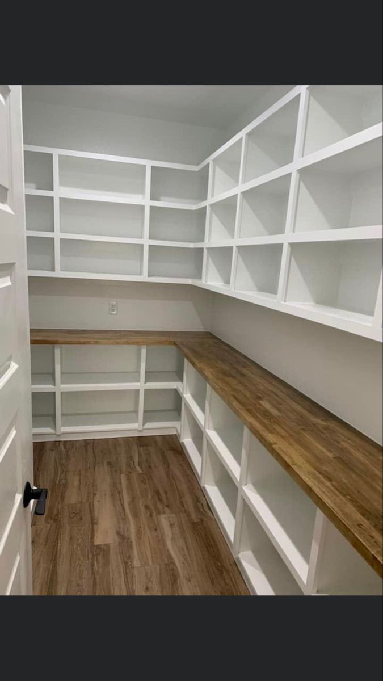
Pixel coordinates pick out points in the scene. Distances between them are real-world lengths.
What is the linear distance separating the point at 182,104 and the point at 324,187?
160 cm

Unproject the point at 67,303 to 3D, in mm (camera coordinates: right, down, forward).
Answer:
(-1015, -299, 3049)

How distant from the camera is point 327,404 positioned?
1705 mm

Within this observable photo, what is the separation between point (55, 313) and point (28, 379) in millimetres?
1986

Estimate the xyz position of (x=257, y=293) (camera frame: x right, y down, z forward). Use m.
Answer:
(0.37, -0.27, 2.10)

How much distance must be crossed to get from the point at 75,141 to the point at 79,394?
1.99m

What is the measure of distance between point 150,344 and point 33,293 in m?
1.02

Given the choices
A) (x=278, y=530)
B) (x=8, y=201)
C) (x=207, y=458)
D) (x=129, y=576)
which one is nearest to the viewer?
(x=8, y=201)

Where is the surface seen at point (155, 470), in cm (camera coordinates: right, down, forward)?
(-25, 93, 265)

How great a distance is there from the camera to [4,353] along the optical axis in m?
0.79

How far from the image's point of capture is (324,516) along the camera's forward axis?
1.13 meters

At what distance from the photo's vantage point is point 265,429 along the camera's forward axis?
1.49 m

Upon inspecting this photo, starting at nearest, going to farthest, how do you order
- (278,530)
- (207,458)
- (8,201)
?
1. (8,201)
2. (278,530)
3. (207,458)

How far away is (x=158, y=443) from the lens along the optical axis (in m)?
3.06

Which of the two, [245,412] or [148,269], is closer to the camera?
[245,412]

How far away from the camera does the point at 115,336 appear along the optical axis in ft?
9.59

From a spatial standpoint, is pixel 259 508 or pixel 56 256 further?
pixel 56 256

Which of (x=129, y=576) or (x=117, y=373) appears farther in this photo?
(x=117, y=373)

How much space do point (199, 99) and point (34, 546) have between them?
2.85 meters

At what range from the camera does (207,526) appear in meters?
2.11

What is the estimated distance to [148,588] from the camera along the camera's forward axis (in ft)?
5.53

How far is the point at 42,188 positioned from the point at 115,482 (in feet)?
7.18

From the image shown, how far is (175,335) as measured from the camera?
3.17m
